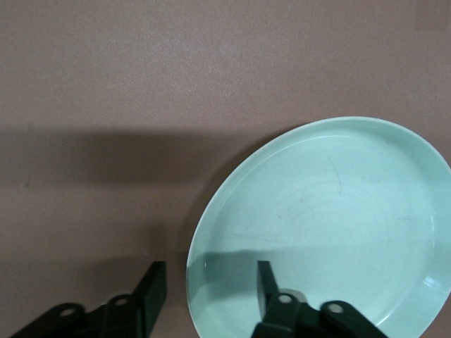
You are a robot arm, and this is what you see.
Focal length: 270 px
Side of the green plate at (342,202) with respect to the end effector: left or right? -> right
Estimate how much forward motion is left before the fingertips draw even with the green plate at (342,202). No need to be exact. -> about 11 millimeters
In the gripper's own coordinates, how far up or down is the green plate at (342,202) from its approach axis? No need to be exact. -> up by 42 millimeters
